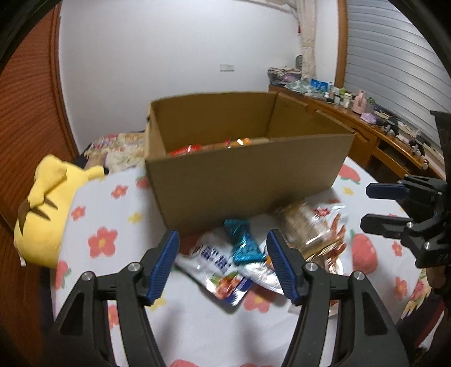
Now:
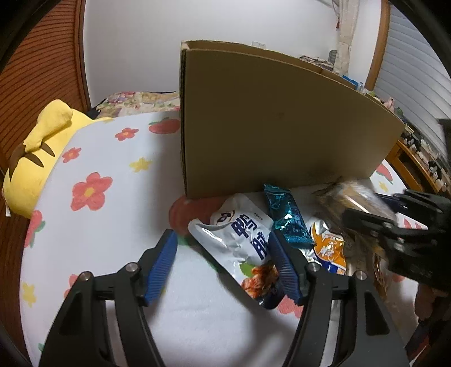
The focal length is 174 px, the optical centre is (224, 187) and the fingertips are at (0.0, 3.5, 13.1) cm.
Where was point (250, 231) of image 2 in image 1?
[214, 256]
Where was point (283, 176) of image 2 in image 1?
[243, 209]
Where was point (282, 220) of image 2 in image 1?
[238, 245]
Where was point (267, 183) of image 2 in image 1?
[228, 219]
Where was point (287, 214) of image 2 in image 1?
[241, 241]
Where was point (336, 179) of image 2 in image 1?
[292, 199]
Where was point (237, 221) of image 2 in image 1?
[205, 251]
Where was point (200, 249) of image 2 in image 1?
[184, 271]
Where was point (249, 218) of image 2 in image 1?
[214, 247]
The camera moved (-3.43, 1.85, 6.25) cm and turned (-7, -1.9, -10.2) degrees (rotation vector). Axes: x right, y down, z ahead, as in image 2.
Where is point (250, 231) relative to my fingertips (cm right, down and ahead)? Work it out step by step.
Match in image 1: (214, 256)
Lens distortion: small
With the camera's turn undone = (214, 256) rotated by (7, 1.9, 10.2) degrees = (210, 230)
Shift in x = 210 - 250 = -40 px
Pixels from centre = 210 - 224 = -14 px
Depth = (focal length · move right - pixels from centre · move ahead) / shift = (174 · (-3.43) - (-14) · 6.25) / (-40) = (-596.82 - (-87.5)) / (-40) = -509.32 / (-40) = 12.7 cm
Right of the camera = (x - centre x) · depth / focal length = (250 - 224) · 12.7 / 174 = 1.9 cm
Down from the camera = (y - centre y) · depth / focal length = (231 - 187) · 12.7 / 174 = 3.2 cm
Offset = (right, down, depth) - fingertips = (1.9, 3.2, 12.7) - (0.0, 3.5, 13.1) = (1.9, -0.3, -0.4) cm
Would closing now pinch that exact spot? yes
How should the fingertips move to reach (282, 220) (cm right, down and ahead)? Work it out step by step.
Match in image 1: (238, 245)
Lens distortion: small
With the camera's turn undone = (238, 245) rotated by (7, 1.9, 10.2) degrees = (235, 224)
Shift in x = 235 - 282 = -47 px
Pixels from centre = 235 - 224 = 11 px
Depth = (focal length · move right - pixels from centre · move ahead) / shift = (174 · (-3.43) - 11 · 6.25) / (-47) = (-596.82 - 68.75) / (-47) = -665.57 / (-47) = 14.2 cm
Right of the camera ≈ 5.0 cm
Down from the camera ≈ 2.9 cm
Offset = (right, down, depth) - fingertips = (5.0, 2.9, 14.2) - (0.0, 3.5, 13.1) = (5.0, -0.6, 1.1) cm
Would closing now pinch that exact spot? no
